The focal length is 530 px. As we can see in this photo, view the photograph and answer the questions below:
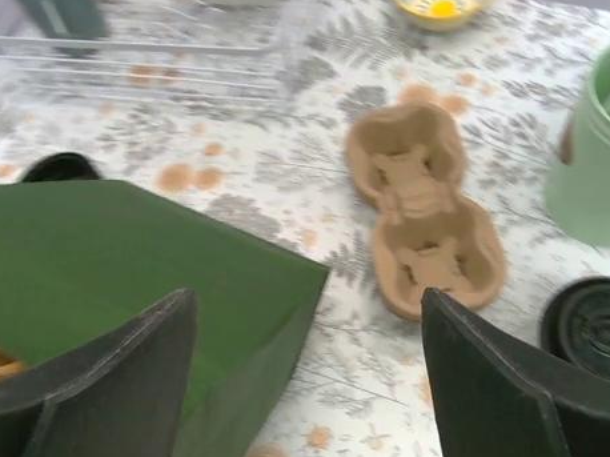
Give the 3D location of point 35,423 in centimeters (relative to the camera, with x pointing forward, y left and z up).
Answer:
(6.5, 3.4, -2.4)

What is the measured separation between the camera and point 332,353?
1.553 feet

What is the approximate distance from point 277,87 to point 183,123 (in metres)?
0.12

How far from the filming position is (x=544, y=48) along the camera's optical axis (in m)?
0.58

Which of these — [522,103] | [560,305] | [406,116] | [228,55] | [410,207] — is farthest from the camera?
[228,55]

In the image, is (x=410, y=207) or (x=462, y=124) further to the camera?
(x=462, y=124)

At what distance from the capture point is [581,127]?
38.7 centimetres

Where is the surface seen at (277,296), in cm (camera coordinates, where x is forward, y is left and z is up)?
(36.7, 1.9, -4.8)

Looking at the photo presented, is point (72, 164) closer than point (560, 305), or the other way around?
point (560, 305)

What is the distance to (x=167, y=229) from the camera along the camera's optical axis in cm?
38.8

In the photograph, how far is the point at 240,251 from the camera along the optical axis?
0.40m

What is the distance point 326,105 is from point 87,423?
1.808ft

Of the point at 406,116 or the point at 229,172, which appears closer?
the point at 406,116

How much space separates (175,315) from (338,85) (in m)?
0.52

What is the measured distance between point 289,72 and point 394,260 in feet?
0.99

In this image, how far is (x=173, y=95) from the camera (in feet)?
2.15

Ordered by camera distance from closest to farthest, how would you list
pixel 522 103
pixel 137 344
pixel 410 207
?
pixel 137 344 < pixel 410 207 < pixel 522 103

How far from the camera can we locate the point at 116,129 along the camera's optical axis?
647 mm

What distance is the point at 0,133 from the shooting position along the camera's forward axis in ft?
2.25

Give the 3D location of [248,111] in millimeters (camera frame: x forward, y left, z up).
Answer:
(620, 67, 138)

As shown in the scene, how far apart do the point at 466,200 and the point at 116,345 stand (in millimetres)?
395

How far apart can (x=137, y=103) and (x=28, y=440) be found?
2.127ft

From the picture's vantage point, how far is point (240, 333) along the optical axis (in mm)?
308
